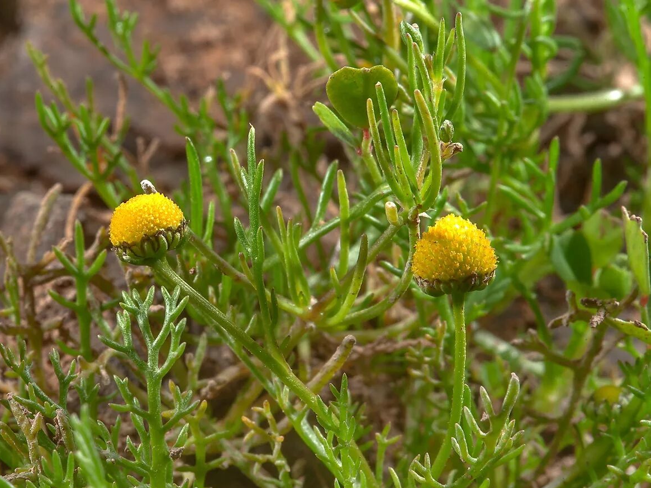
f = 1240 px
From the camera, how far is the yellow disc florets located at (454, 257)? Answer in a sentence.
I'd say 12.7 cm.

I'm wondering how far the flower bud located at (146, 227) is from the yellow disc florets located at (454, 257). Tell me briefly.
3.2 cm

Order pixel (476, 116) and the small green seedling leaf located at (359, 91) by distance to the camera: which is closest? Tell me briefly.
Looks like the small green seedling leaf located at (359, 91).

Find the real distance, not the image one, between the small green seedling leaf located at (359, 91) and the green stem located at (286, 382). Tell me briefly.
Approximately 3.5 cm.

The hairy stem located at (456, 384) closer than 30 cm to the lens?
yes

Which is closer to where the photo was taken from, pixel (23, 286) or the green stem located at (286, 382)? Answer in a sentence.
Pretty sure it's the green stem located at (286, 382).

Quick check: how far is pixel (23, 286) from the hairy stem located at (456, 384)? Tell me briefly.
About 6.6 cm apart.

